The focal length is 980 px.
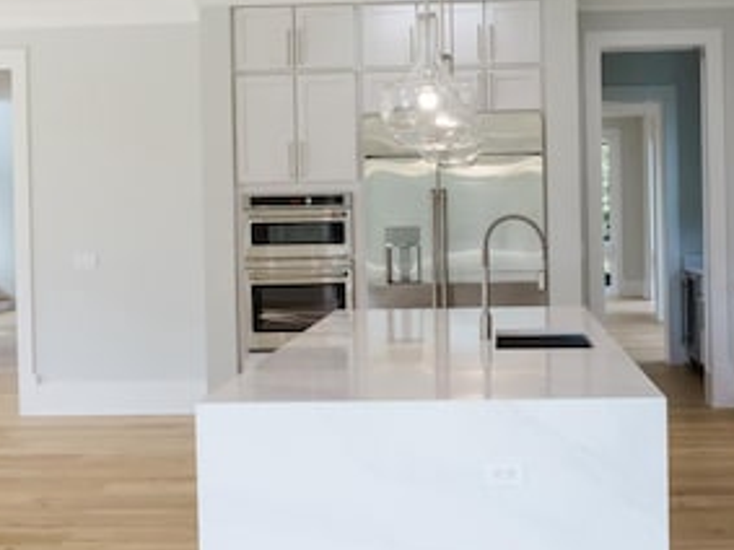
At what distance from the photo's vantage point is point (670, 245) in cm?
807

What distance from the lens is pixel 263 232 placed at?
6200 millimetres

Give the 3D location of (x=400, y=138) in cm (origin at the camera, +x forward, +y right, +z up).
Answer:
(394, 14, 55)

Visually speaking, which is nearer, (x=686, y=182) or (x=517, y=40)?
(x=517, y=40)

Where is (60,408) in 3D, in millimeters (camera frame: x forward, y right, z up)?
(6825, -2038, -885)

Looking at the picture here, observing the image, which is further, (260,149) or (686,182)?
(686,182)

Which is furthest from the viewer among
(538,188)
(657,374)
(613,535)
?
(657,374)

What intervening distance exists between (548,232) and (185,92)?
2.62 m

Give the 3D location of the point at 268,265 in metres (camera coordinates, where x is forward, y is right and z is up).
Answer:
(6.20, -0.61, 0.06)

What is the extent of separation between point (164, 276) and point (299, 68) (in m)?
1.72

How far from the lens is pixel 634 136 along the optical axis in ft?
43.0

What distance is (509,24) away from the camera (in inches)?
233

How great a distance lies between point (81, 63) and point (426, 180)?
2536 millimetres

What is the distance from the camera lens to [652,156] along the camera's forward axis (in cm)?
1091

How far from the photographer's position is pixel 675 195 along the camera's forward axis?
26.3 ft

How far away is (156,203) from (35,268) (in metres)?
0.93

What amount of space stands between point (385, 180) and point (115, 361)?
7.47 ft

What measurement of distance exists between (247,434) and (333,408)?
9.7 inches

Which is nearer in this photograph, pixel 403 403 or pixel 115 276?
pixel 403 403

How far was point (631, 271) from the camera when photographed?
13.5m

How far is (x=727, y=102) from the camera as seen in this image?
248 inches

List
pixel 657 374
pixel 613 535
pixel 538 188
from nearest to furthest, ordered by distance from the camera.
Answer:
pixel 613 535 → pixel 538 188 → pixel 657 374

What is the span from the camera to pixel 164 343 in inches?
267
